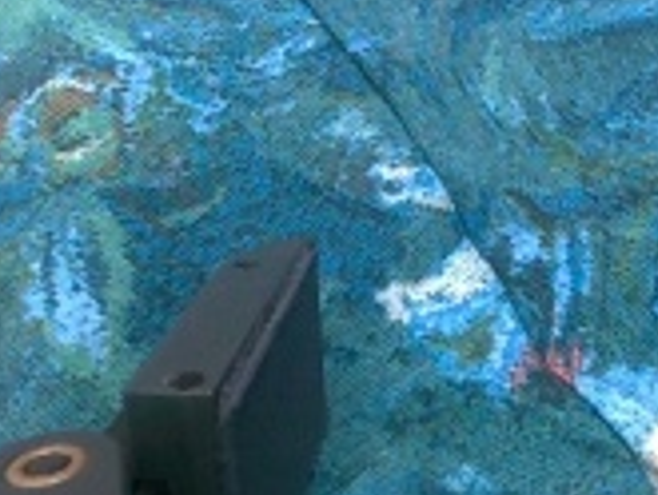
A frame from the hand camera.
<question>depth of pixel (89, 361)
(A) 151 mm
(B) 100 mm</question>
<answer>(B) 100 mm</answer>
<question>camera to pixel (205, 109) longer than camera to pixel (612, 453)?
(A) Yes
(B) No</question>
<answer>(A) Yes</answer>
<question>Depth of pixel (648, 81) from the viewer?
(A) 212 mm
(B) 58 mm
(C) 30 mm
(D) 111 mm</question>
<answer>(D) 111 mm</answer>
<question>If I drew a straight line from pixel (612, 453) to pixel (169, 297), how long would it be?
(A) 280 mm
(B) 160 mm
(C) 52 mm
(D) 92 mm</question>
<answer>(C) 52 mm</answer>
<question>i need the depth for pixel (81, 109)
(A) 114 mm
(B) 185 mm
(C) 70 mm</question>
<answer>(A) 114 mm</answer>
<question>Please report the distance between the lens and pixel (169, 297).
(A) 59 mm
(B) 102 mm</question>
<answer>(B) 102 mm</answer>
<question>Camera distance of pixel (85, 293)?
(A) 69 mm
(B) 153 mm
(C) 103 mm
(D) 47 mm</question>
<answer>(C) 103 mm</answer>
